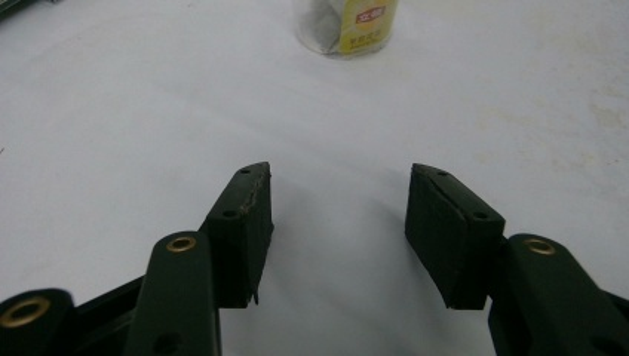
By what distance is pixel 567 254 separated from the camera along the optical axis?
0.062 m

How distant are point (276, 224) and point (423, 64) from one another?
0.103 meters

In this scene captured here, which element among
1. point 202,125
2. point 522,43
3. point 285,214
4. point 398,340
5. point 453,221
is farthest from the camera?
point 522,43

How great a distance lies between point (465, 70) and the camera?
0.491ft

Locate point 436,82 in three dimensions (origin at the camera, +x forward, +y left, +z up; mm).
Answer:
(146, -56, 43)

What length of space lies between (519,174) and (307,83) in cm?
9.5

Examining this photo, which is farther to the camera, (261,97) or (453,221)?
(261,97)

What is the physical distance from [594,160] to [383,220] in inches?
3.40

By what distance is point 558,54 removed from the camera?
0.505 feet

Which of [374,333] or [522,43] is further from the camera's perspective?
[522,43]

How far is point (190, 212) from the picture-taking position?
0.380ft

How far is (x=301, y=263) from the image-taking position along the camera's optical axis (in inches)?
4.17

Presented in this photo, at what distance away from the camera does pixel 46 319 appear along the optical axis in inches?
1.99

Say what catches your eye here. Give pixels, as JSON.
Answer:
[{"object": "small clear cup", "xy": [344, 25]}]

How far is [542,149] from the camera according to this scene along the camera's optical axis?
4.97 inches

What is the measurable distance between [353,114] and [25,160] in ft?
0.442

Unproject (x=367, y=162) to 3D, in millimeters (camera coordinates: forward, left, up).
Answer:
(125, -21, 6)

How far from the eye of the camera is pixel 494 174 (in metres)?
0.121
